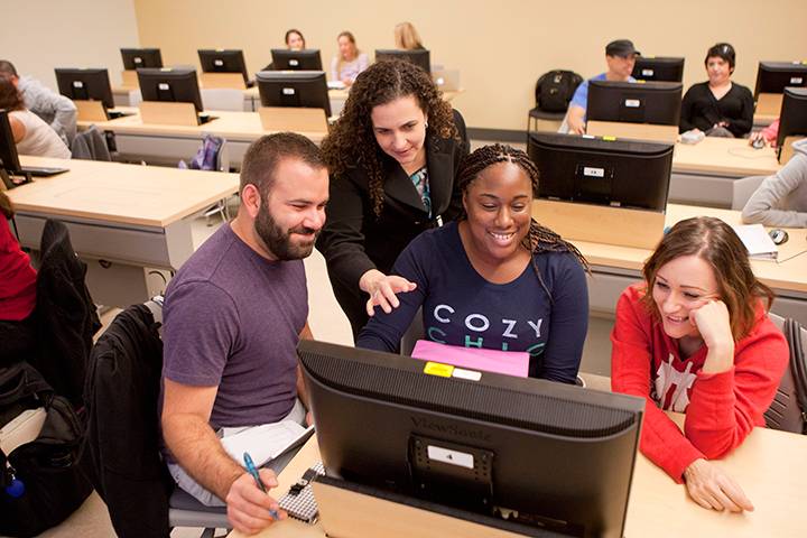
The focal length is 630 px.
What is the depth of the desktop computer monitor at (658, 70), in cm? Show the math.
Opposite edges: (633, 68), (683, 69)
Physical span ≈ 37.6 cm
Apparent span = √((683 - 633)² + (69 - 68)²) = 50 px
Distance = focal length · physical span / apparent span = 630 · 37.6 / 50 = 473.8 cm
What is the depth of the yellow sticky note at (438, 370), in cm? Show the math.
Opposite edges: (424, 367), (452, 372)
Physical span ≈ 3.7 cm
Apparent span = √((452 - 424)² + (372 - 367)²) = 28 px
Distance = focal length · physical span / apparent span = 630 · 3.7 / 28 = 83.2 cm
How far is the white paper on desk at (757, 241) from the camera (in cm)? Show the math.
Opposite edges: (732, 227), (776, 257)
Physical span ≈ 19.2 cm
Apparent span = √((776 - 732)² + (257 - 227)²) = 53 px
Distance = focal length · physical span / apparent span = 630 · 19.2 / 53 = 228.2 cm
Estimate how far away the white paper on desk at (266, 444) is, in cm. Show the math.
Opposite edges: (224, 448), (313, 430)
Physical span ≈ 20.4 cm
Apparent span = √((313 - 224)² + (448 - 430)²) = 91 px
Distance = focal length · physical span / apparent span = 630 · 20.4 / 91 = 141.2 cm
